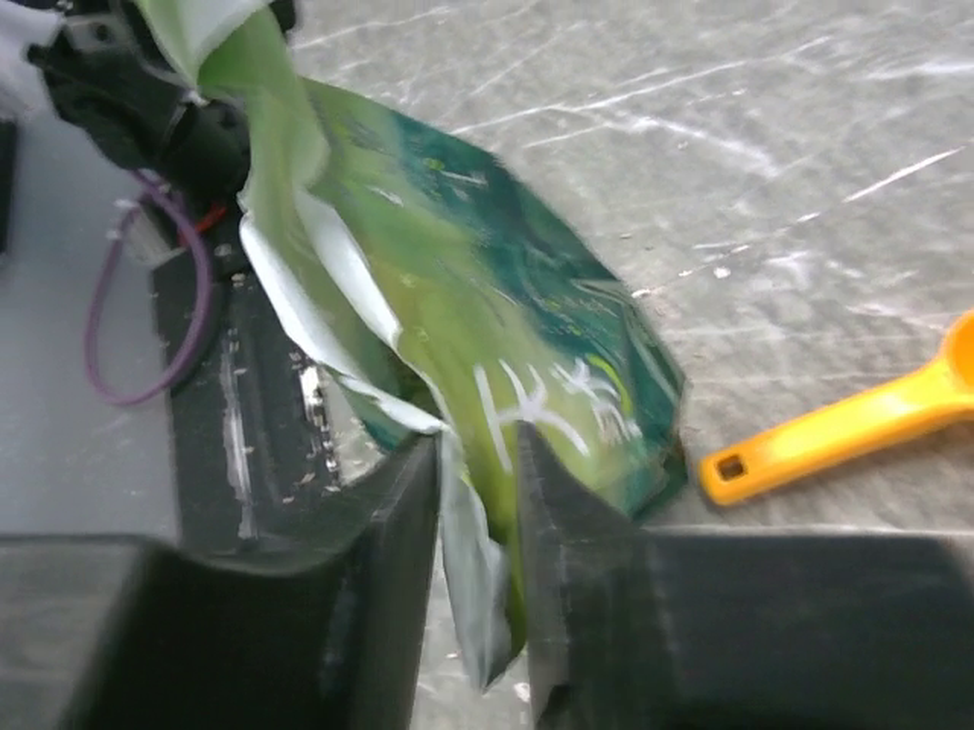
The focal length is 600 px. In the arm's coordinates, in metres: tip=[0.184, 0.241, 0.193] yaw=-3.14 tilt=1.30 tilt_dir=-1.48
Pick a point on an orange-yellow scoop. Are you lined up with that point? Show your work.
Orange-yellow scoop: pixel (918, 403)
Going straight down, the gripper lands at: (603, 530)
Gap right in the picture ≈ 0.141 m
Gap up in the picture ≈ 0.040 m
Picture right, in the arm's axes = (cos(yaw), sin(yaw)) = (cos(-3.14), sin(-3.14)) = (-1.000, -0.002)
Picture up, in the arm's axes = (-sin(yaw), cos(yaw)) = (0.002, -1.000)
Move = gap right * picture right + gap up * picture up = 0.141 * (-1.000, -0.002) + 0.040 * (0.002, -1.000) = (-0.141, -0.040) m
Goal = tip + move = (0.184, 0.241) + (-0.141, -0.040) = (0.043, 0.201) m
Distance to move = sqrt((-0.141)^2 + (-0.040)^2) = 0.147 m
Lined up (within 0.02 m)? 0.147 >= 0.02, so no
